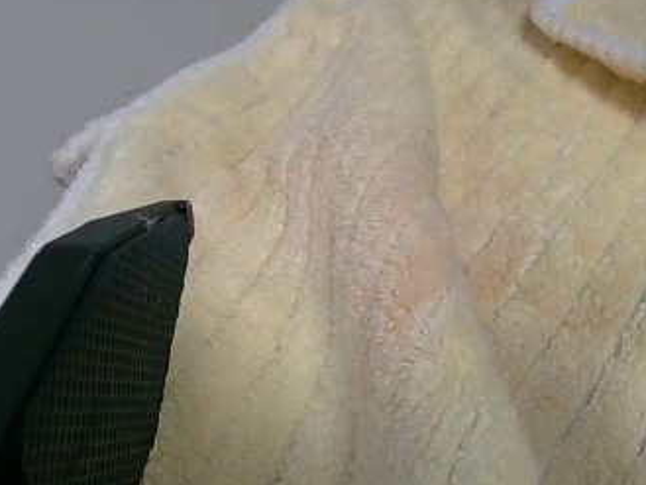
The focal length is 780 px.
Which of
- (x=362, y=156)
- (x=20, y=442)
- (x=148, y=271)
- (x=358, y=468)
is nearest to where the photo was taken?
(x=20, y=442)

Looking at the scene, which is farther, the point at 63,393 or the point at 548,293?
the point at 548,293

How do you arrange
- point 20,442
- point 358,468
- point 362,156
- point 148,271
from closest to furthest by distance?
point 20,442 < point 148,271 < point 358,468 < point 362,156

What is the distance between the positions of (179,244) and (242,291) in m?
0.07

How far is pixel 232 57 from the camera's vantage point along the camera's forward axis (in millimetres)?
244

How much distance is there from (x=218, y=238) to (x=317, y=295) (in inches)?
1.21

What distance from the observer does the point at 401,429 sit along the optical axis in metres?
0.13

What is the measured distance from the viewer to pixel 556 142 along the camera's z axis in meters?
0.22

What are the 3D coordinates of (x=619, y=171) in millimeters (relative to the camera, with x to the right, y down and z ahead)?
(81, -19, 207)

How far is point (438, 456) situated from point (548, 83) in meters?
0.16

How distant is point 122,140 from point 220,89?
0.120ft

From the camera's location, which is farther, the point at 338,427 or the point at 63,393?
the point at 338,427

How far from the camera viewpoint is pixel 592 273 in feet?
0.58

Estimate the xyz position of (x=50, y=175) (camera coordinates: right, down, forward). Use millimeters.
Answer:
(-75, -19, 215)

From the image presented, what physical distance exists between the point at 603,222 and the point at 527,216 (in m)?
0.02

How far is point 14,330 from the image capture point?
0.227ft

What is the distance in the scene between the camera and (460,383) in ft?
0.44

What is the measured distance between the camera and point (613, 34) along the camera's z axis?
0.25 metres

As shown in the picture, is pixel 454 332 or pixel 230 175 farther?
pixel 230 175

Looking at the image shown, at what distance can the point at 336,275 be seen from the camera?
161 millimetres

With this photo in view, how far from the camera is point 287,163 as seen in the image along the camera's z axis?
19.9cm

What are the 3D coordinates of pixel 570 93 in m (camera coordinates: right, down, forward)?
(0.079, -0.047, 0.238)

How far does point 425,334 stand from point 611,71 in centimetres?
14.6
